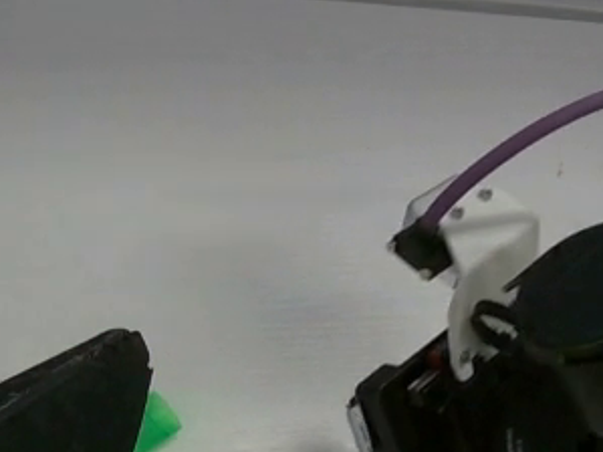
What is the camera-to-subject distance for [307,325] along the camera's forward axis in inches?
19.30

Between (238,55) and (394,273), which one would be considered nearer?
(394,273)

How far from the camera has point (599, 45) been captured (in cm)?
73.0

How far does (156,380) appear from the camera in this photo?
452mm

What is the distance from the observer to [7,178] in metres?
0.52

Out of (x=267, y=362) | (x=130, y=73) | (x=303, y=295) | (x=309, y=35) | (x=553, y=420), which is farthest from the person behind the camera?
(x=309, y=35)

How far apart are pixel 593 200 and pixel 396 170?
163 mm

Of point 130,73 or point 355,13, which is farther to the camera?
point 355,13

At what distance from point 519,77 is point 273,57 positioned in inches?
8.47

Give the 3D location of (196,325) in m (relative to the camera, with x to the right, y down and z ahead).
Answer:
(-0.061, 0.059, 0.478)

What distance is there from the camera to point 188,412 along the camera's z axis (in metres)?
0.44

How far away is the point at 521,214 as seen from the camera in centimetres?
32.1

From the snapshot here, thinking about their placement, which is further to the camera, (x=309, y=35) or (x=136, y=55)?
(x=309, y=35)

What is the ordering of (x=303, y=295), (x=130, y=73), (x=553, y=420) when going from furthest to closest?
(x=130, y=73)
(x=303, y=295)
(x=553, y=420)

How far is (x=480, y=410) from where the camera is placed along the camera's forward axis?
0.31m

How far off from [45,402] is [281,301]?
383 millimetres

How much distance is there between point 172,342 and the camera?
46.9cm

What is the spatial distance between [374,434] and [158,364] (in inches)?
6.70

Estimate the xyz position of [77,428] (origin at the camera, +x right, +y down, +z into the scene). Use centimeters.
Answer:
(-3.4, 3.1, 12.6)

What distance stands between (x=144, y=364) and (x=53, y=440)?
0.04 metres

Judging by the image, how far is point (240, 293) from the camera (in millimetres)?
496

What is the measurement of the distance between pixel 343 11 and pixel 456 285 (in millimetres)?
434

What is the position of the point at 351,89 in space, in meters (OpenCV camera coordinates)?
(0.041, -0.107, 0.625)
